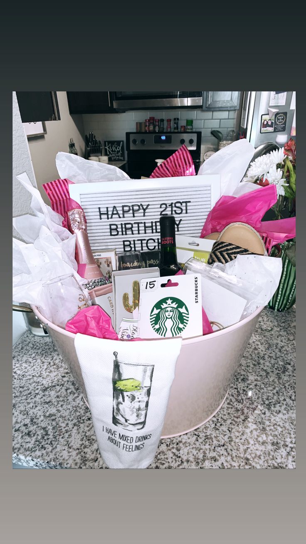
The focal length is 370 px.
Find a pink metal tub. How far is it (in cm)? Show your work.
Location: (190, 372)
Edge pixels: (66, 363), (233, 374)
Apparent size = √((233 - 66)² + (374 - 363)²) = 167 px
True size ≈ 24.5 cm
Distance = focal length × true size / apparent size = 370 × 24.5 / 167 = 54.3 cm
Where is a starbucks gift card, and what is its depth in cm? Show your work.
Location: (171, 307)
Edge pixels: (139, 330), (201, 284)
Apparent size = √((201 - 139)² + (330 - 284)²) = 77 px
True size ≈ 11.7 cm
Distance = focal length × true size / apparent size = 370 × 11.7 / 77 = 56.2 cm
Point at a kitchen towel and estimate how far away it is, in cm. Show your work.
Location: (127, 395)
Edge pixels: (125, 342), (130, 468)
Apparent size = √((130 - 125)² + (468 - 342)²) = 126 px
True size ≈ 17.3 cm
Distance = focal length × true size / apparent size = 370 × 17.3 / 126 = 50.8 cm
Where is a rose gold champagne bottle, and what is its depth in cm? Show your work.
Location: (82, 246)
Edge pixels: (72, 209), (92, 279)
Apparent size = √((92 - 72)² + (279 - 209)²) = 73 px
True size ≈ 15.1 cm
Distance = focal length × true size / apparent size = 370 × 15.1 / 73 = 76.5 cm
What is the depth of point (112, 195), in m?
0.793
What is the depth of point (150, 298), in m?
0.575
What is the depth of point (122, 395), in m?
0.511
